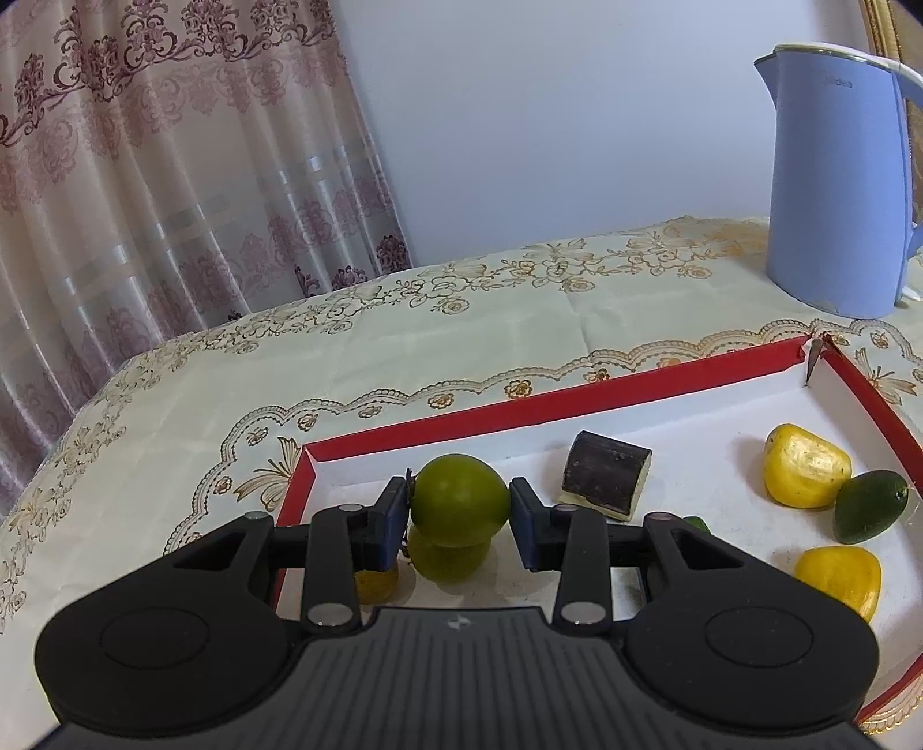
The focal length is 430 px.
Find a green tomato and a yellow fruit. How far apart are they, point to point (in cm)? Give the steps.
Green tomato: at (460, 503), depth ≈ 13.0 cm
Yellow fruit: at (806, 469), depth ≈ 14.7 cm
Gap across the image ≈ 15.9 cm
Depth gap = 14.7 − 13.0 = 1.7 cm
Distance = √(gap across the image² + depth gap²) = √(15.9² + 1.7²) = 16.0 cm
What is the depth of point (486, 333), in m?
0.35
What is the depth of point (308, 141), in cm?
94.1
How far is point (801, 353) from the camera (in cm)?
20.0
